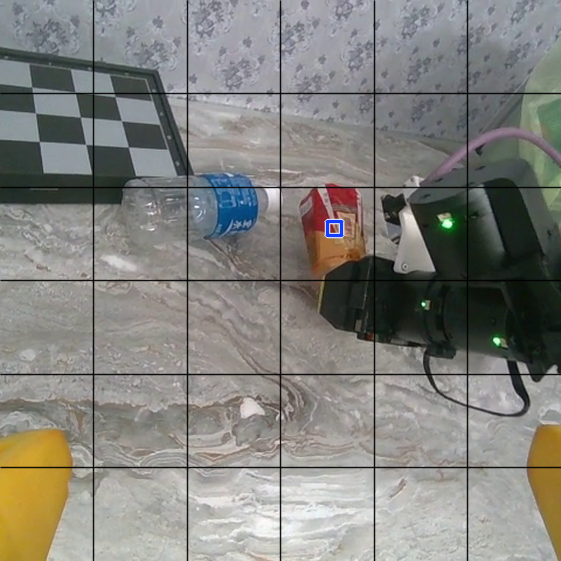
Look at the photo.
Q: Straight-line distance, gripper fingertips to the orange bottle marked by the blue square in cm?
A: 38.7
